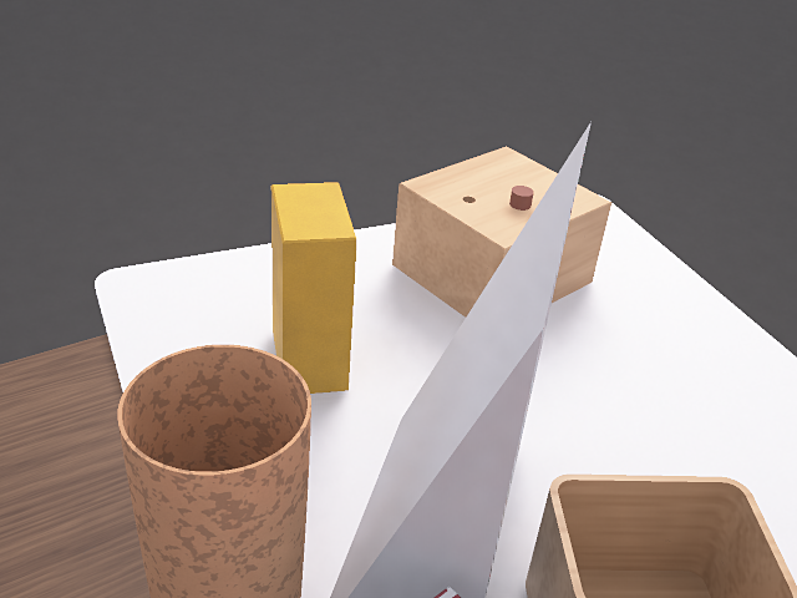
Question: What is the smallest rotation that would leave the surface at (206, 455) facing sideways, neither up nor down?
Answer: 1°

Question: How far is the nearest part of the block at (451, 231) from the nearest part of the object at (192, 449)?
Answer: 6.4 in

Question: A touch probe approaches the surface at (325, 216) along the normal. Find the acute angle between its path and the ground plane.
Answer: 90°

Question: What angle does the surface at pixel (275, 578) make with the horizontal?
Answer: 88°

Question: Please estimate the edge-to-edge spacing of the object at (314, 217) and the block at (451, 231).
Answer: 2.4 in

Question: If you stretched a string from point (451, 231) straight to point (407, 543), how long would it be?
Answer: 8.3 in

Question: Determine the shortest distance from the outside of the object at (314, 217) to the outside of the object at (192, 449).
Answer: 3.0 in

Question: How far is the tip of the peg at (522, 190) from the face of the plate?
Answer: 0.3 in

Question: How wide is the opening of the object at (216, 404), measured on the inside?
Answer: 2.0 in

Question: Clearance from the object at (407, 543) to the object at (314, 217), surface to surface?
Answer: 1.1 in

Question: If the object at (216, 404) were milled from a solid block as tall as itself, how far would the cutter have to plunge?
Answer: 3.3 in

